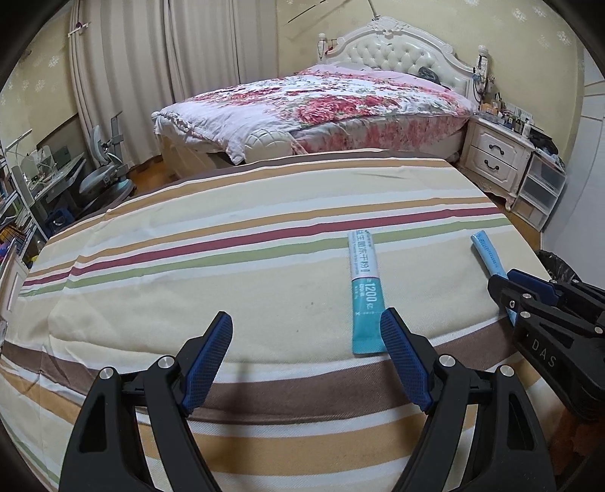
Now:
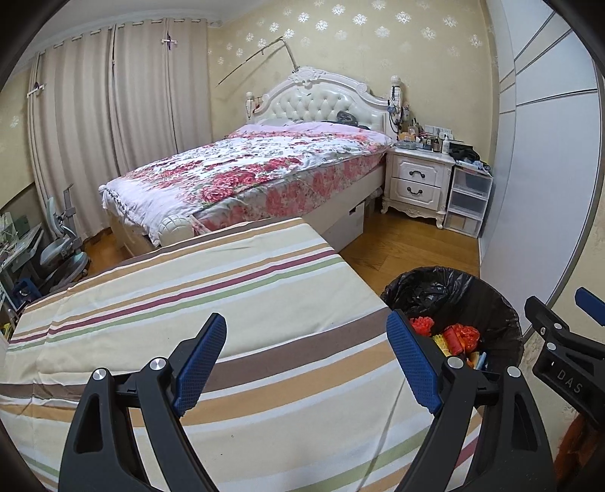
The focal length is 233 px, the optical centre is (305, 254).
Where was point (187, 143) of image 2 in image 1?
[251, 77]
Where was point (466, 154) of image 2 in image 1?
[546, 145]
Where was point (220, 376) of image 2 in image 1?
hidden
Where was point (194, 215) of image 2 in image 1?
[290, 133]
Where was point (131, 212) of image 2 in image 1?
[199, 128]
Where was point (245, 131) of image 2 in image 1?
[317, 70]
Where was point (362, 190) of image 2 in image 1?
[444, 150]
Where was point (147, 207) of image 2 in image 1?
[224, 120]
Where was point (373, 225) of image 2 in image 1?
hidden
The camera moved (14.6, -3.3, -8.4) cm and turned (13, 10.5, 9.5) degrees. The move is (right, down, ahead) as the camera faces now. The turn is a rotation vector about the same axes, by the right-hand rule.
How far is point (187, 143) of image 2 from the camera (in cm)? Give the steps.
Same point in image 1: (251, 77)
Lens distortion: too large to triangulate
Depth ≈ 250.8 cm
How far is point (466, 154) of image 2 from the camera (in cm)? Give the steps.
Same point in image 1: (546, 145)
Lens distortion: too large to triangulate
Depth ≈ 130.1 cm
